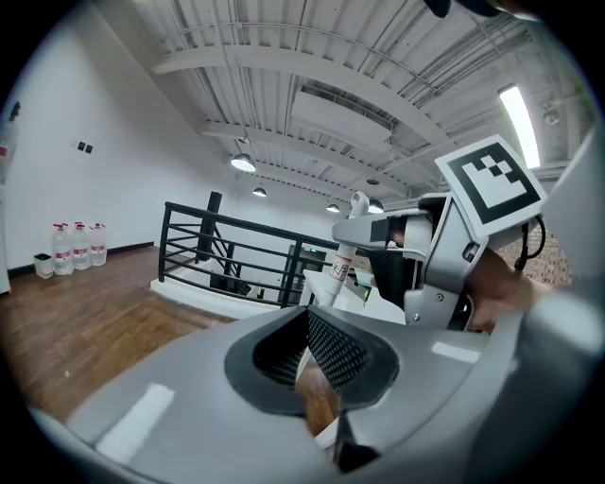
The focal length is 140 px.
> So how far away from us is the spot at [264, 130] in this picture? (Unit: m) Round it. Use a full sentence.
The image puts the spot at [264, 130] at a depth of 2.6 m.
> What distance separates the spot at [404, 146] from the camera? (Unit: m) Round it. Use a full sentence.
In camera coordinates, the spot at [404, 146] has a depth of 2.0 m.
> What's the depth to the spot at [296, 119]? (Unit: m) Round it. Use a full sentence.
In camera coordinates, the spot at [296, 119] has a depth of 1.8 m.
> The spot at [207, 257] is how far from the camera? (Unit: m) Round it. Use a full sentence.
In camera coordinates, the spot at [207, 257] has a depth of 2.2 m.
